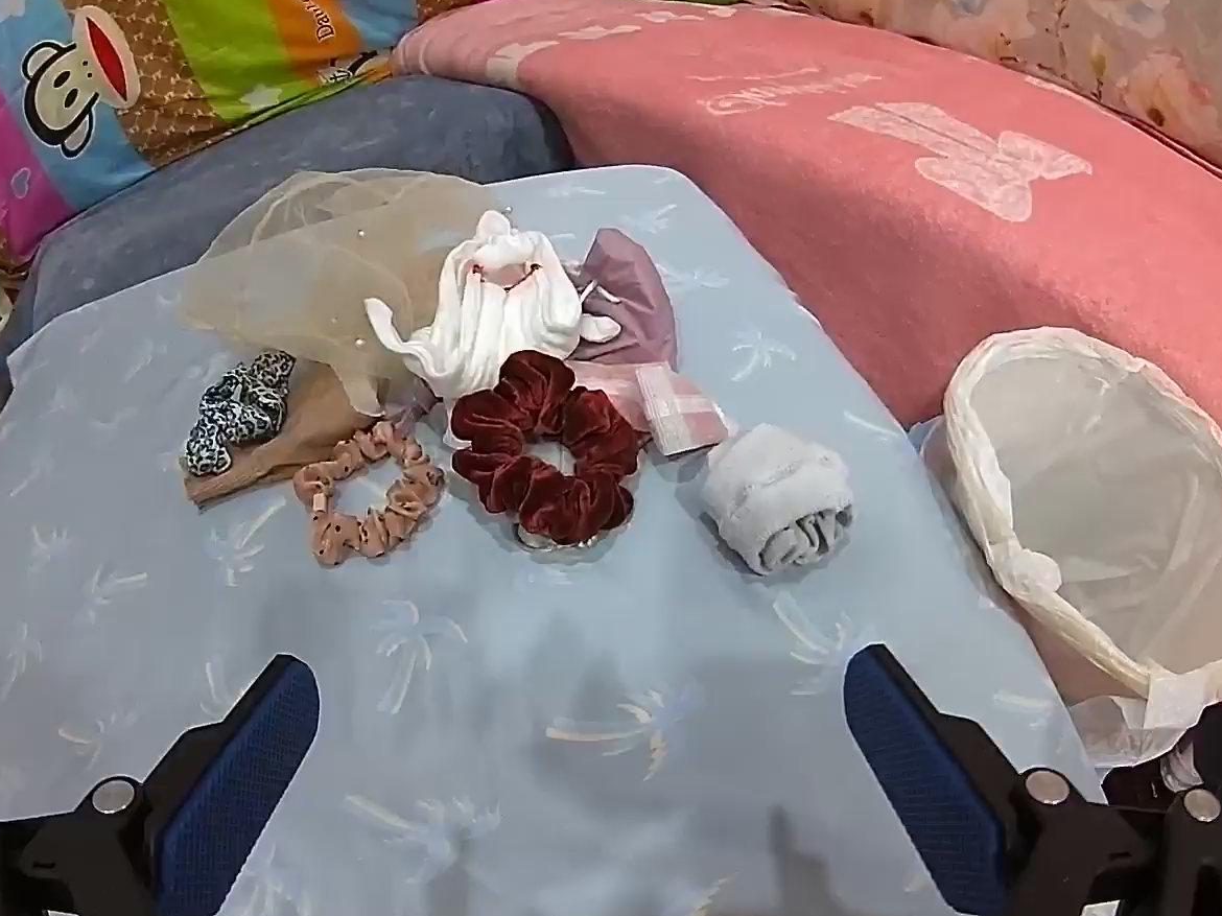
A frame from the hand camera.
If a lamp at the camera lit two equally pale objects, which would get more light, the rolled grey-white sock near <778, 498> or the white bag liner?
=> the rolled grey-white sock
Would the white bag liner need a longer hook than the rolled grey-white sock near <778, 498> to pull it in to the camera?
=> yes
To shift the view from the white bag liner toward the small pink packet near <681, 406>, should the camera pan right or left?
=> left
